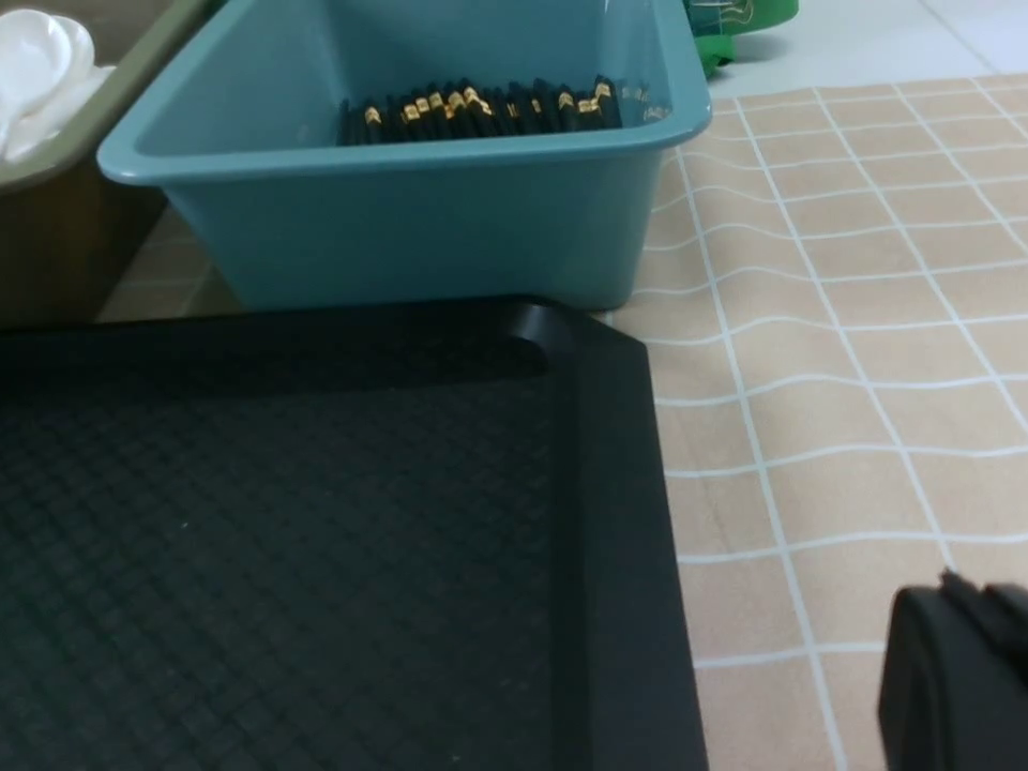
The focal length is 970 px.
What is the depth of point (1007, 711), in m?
0.088
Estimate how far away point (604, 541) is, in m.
0.272
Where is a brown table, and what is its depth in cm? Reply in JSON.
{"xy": [916, 375], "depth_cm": 37.3}
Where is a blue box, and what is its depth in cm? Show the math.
Pixel: (410, 215)
Endpoints: (100, 155), (662, 155)
Size in the image = 662 - 100 = 562 px
True size ≈ 20.5 cm
Distance = focal length × true size / size in the image = 970 × 20.5 / 562 = 35.4 cm
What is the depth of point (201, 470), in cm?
34.9
